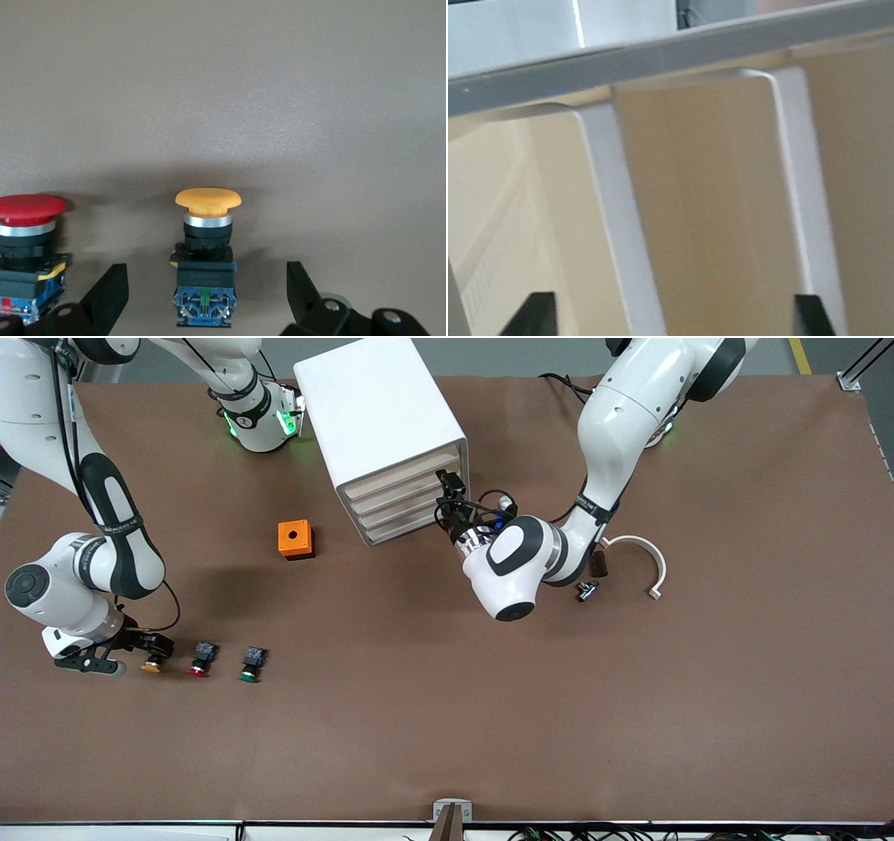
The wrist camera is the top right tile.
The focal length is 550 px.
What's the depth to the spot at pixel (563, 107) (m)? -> Approx. 0.174 m
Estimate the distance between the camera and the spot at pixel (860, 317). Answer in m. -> Approx. 0.243 m
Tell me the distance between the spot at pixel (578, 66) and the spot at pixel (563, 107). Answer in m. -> Approx. 0.015 m
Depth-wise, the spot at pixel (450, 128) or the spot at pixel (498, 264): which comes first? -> The spot at pixel (450, 128)
